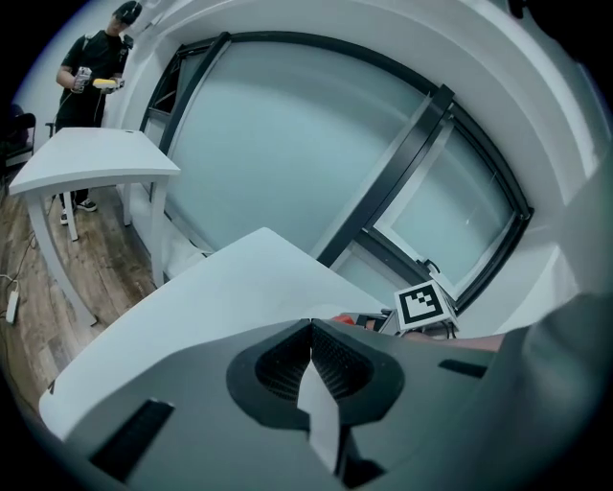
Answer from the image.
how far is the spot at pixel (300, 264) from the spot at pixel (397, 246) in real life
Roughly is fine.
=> 52 cm.
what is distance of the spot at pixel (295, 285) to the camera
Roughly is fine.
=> 34 cm.
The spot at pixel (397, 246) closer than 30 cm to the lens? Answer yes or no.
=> No.
